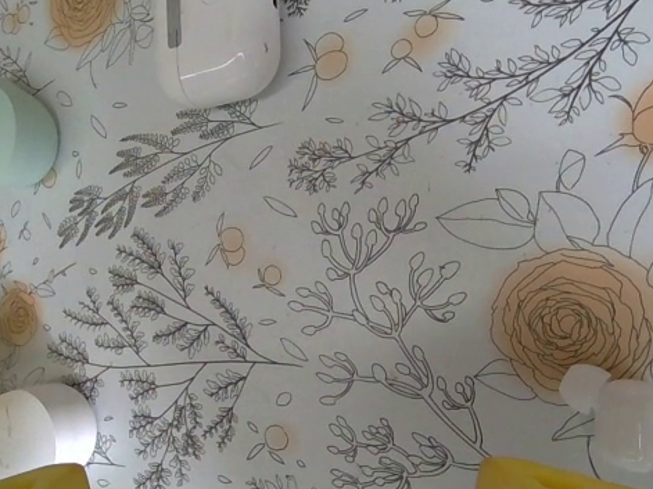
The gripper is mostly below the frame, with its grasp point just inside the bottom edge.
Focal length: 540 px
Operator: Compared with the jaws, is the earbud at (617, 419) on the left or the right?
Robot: right
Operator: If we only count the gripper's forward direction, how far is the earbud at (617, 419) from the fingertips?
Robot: 0.036 metres
